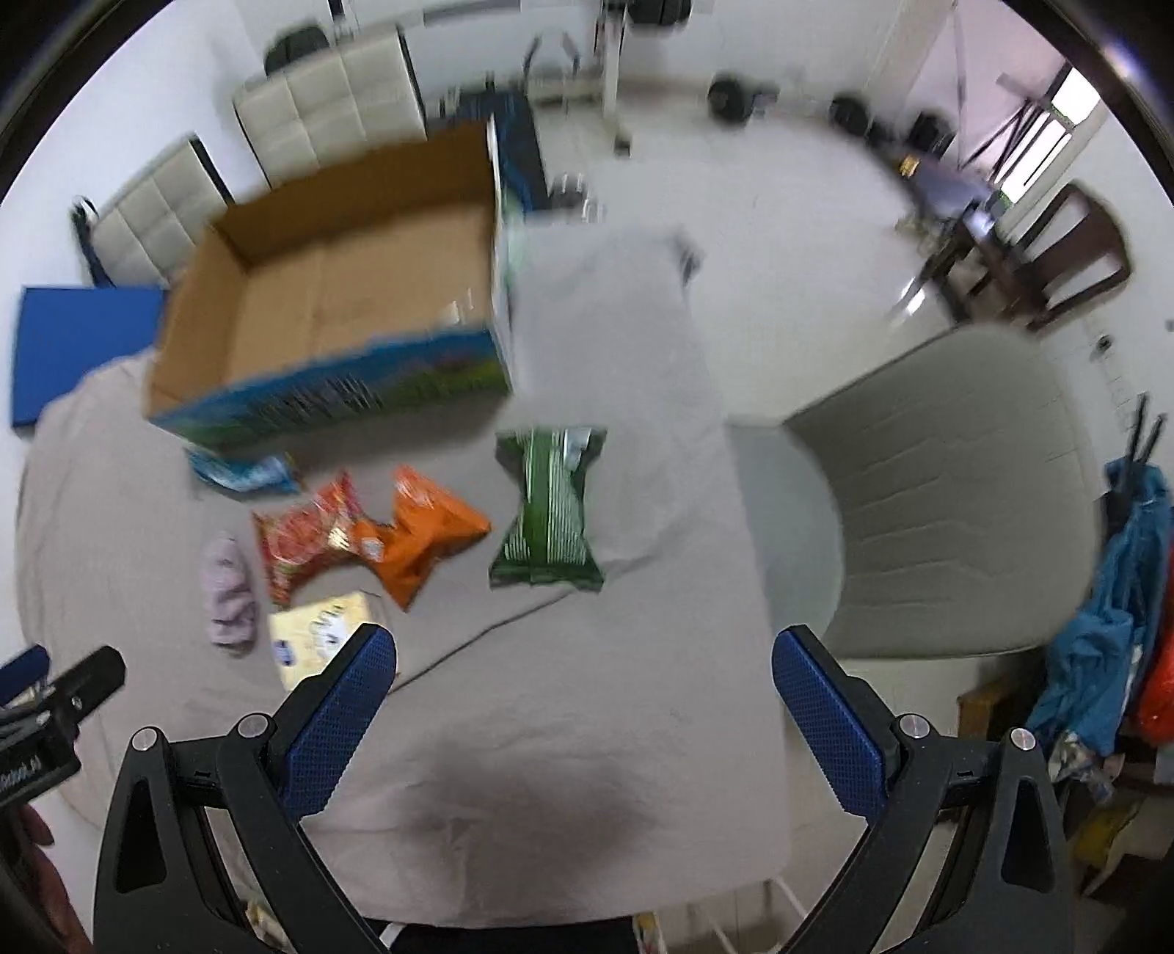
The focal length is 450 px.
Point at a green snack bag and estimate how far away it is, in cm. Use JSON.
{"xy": [544, 548], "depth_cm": 30.8}
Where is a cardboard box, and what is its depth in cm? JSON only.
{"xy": [348, 293], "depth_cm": 38.1}
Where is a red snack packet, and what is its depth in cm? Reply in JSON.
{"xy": [307, 538], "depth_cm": 31.2}
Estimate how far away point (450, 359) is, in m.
0.30
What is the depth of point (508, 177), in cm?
116.0
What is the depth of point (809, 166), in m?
1.46
